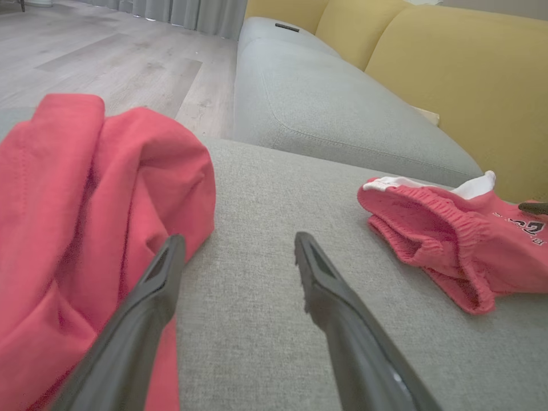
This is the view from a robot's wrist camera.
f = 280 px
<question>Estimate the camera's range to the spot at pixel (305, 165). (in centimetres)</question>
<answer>In camera coordinates, the spot at pixel (305, 165) has a depth of 35.3 cm.</answer>
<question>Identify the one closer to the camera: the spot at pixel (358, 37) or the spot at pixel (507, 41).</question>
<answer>Of the spot at pixel (358, 37) and the spot at pixel (507, 41), the one in front from the camera's view is the spot at pixel (507, 41).</answer>
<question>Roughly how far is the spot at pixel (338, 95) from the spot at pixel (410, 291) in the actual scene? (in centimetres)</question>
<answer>The distance of the spot at pixel (338, 95) from the spot at pixel (410, 291) is about 61.9 cm.</answer>
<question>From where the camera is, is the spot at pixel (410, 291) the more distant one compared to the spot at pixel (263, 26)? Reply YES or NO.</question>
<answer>NO</answer>
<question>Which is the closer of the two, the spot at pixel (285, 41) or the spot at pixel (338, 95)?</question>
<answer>Of the spot at pixel (285, 41) and the spot at pixel (338, 95), nearest the camera position is the spot at pixel (338, 95).</answer>
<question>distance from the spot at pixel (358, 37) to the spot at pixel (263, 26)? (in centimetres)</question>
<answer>Going straight from the spot at pixel (358, 37) to the spot at pixel (263, 26) covers 55.3 cm.</answer>
